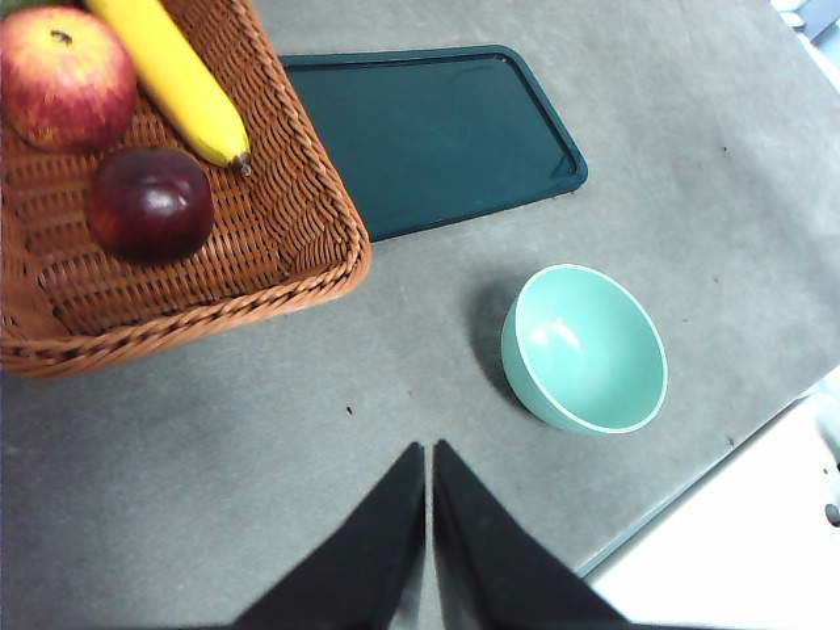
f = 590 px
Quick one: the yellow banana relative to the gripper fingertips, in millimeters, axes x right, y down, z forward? [-151, -170, 231]
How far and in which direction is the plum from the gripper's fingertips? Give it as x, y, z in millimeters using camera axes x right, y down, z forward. [-140, -86, 176]
